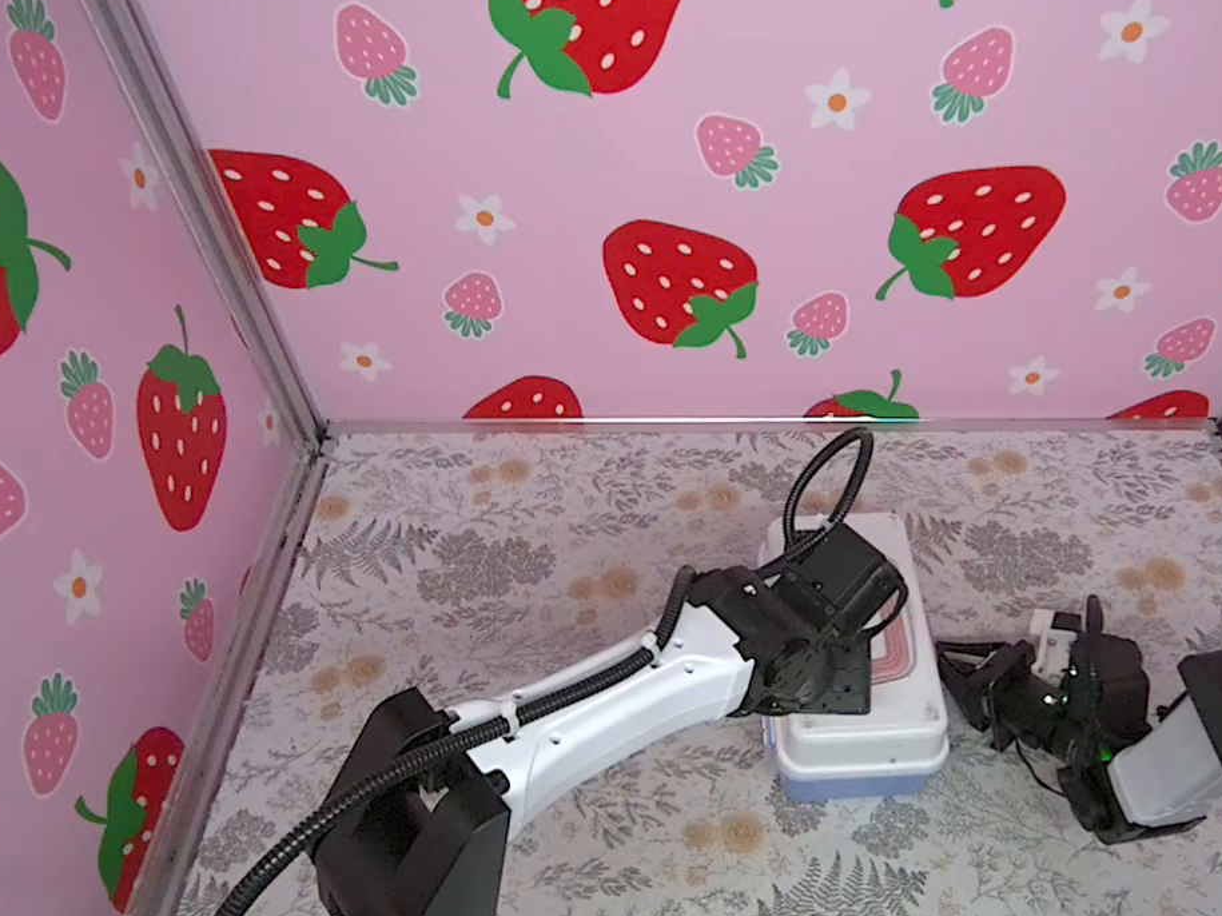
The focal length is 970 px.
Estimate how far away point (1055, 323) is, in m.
1.169
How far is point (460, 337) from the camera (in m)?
1.169
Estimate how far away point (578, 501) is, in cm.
117.0
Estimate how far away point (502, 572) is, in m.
1.100
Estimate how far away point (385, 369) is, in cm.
120.9
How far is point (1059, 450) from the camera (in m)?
1.224
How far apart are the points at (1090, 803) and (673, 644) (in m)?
0.417
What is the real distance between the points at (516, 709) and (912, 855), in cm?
53.4
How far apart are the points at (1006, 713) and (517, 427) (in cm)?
70.9
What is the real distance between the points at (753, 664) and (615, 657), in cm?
8.5
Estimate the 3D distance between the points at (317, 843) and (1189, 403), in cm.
115.3
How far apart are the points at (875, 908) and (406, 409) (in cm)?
83.6
